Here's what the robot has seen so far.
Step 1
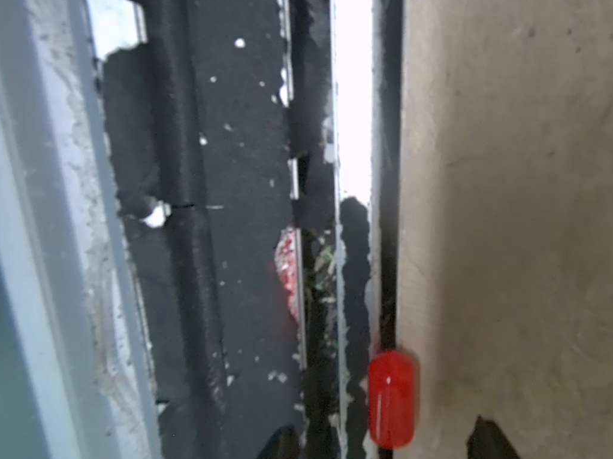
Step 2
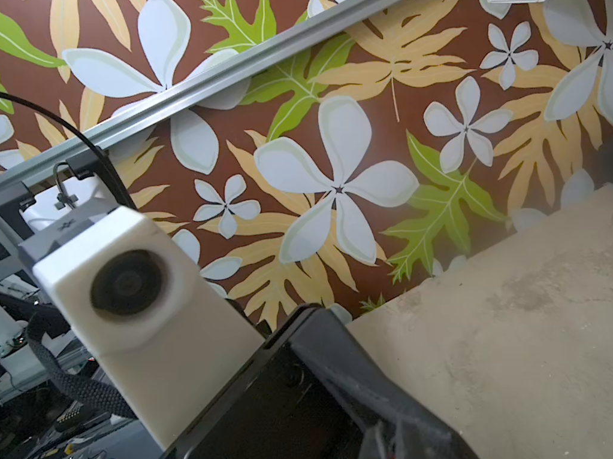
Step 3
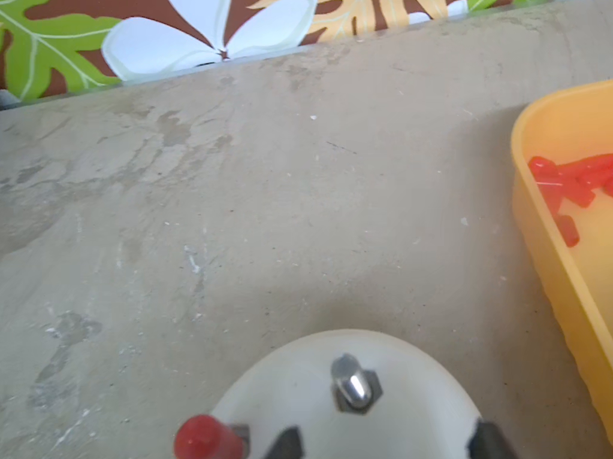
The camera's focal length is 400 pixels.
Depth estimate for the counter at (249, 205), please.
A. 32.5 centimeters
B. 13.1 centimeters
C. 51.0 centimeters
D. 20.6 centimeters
A.
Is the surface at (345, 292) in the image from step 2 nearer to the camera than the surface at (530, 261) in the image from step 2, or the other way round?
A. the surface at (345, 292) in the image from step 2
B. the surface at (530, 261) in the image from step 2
B.
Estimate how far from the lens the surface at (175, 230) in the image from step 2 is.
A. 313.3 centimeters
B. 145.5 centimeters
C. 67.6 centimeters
C.
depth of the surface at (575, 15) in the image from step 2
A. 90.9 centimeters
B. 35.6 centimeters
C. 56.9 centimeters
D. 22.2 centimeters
C.
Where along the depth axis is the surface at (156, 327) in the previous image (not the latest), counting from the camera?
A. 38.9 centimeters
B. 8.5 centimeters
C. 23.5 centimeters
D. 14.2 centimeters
D.
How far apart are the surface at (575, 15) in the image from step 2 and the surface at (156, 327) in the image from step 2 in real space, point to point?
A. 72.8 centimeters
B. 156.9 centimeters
A.
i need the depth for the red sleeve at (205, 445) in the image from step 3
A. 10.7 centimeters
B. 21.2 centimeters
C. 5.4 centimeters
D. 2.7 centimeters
A.
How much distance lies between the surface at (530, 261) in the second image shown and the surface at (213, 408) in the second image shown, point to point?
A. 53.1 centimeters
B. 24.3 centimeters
A.
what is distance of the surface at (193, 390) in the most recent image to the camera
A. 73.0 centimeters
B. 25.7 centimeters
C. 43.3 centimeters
B.
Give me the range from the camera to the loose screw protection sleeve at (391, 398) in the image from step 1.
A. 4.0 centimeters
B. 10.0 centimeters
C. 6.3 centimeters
B.
